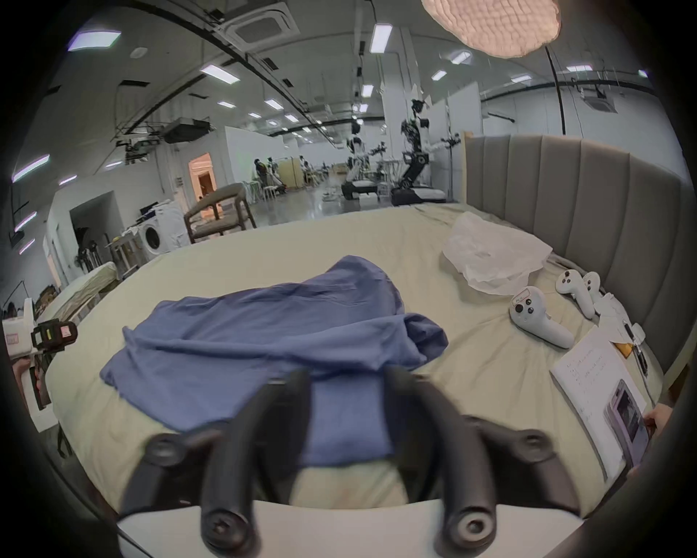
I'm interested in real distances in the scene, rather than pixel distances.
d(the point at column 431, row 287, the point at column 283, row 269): 35.4 cm
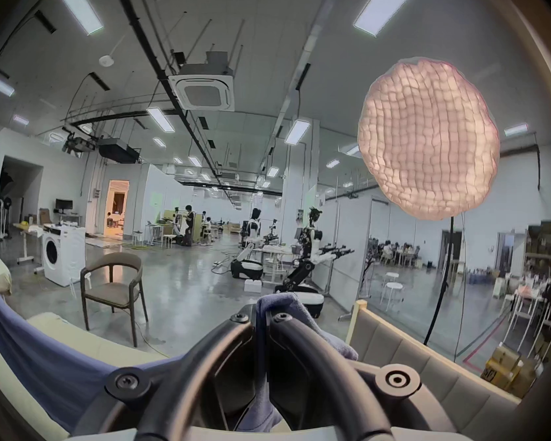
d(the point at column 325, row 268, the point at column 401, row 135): 307.4 cm
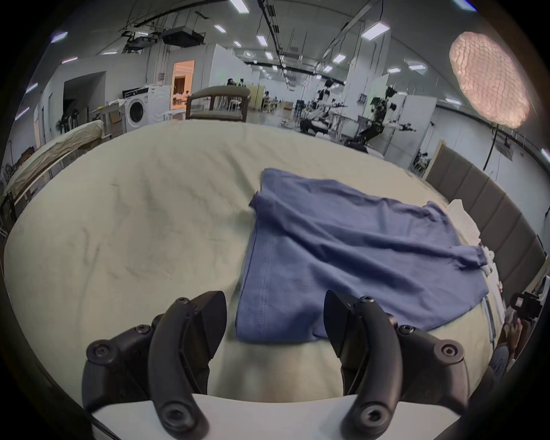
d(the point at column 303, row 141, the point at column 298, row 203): 50.4 cm
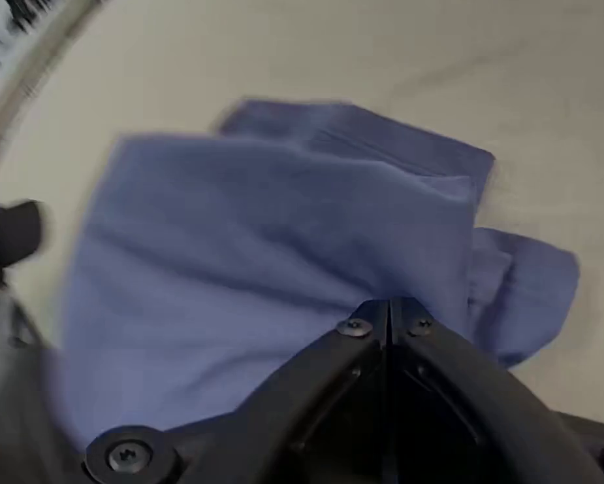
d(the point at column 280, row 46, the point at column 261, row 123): 6.9 cm
